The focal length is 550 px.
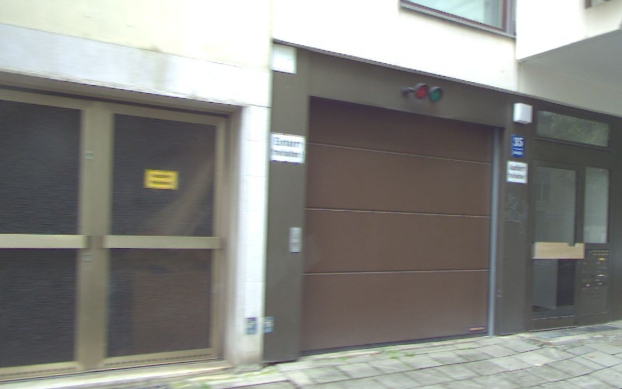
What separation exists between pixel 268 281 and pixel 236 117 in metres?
1.45

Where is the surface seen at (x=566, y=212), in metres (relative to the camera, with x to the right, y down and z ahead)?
(3.89, 0.26, 8.12)

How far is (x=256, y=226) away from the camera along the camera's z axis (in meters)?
4.94

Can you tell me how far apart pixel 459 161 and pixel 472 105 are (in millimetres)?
647

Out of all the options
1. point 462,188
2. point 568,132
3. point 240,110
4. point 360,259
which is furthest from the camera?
point 568,132

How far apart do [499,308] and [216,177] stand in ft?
12.1

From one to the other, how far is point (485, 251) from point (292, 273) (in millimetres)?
2669

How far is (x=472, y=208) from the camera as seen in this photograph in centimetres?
651

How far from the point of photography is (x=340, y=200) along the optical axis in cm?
566

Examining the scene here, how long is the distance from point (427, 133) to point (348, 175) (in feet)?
3.74

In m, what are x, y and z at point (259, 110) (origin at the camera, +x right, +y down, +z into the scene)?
(-0.45, -0.71, 4.96)

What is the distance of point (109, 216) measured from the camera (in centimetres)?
470

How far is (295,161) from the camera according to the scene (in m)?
5.21

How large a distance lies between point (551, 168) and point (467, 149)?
2.68m

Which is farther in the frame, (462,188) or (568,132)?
(568,132)

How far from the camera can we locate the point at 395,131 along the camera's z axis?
19.7 ft

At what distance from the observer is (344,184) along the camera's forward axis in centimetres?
566

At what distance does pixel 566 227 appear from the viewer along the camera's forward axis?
26.6ft

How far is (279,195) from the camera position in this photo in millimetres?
5133

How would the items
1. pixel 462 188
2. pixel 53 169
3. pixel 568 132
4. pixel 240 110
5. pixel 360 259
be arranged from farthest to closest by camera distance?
pixel 568 132 > pixel 462 188 > pixel 360 259 > pixel 240 110 > pixel 53 169

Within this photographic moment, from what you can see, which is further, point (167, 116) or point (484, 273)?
point (484, 273)

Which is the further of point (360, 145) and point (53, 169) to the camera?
point (360, 145)

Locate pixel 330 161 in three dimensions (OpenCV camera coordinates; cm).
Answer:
(21, -32, 566)
